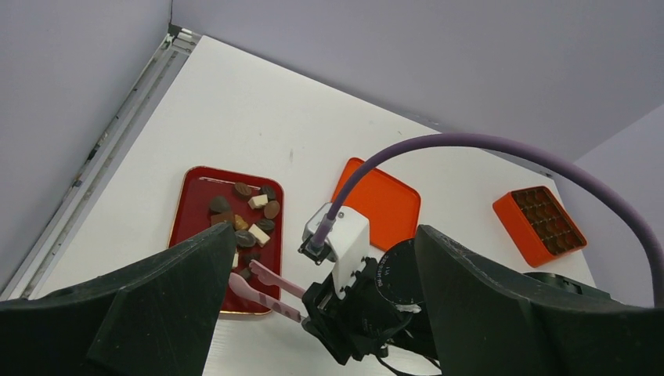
What's the depth of the red tray seen at (191,204) in this frame, in cm? A rough figure will do. Leave out the unit.
54

How far away does the chocolate seen at (266,225) sit from the point where this was shot, in cm? A rough figure will do. Leave out the unit.
56

Compared with pixel (488,124), is pixel (187,99) farther from the camera?
No.

As seen in the photo, which lies farther from the camera: pixel (98,91) or pixel (508,168)?
pixel (508,168)

How far is it from the chocolate seen at (266,225) over to the red tray seen at (191,204), in cm? A rough figure will do. Leave out the unit.
12

What distance separates pixel (508,168) from pixel (346,299), in cm? A rough figure will do. Leave out the unit.
87

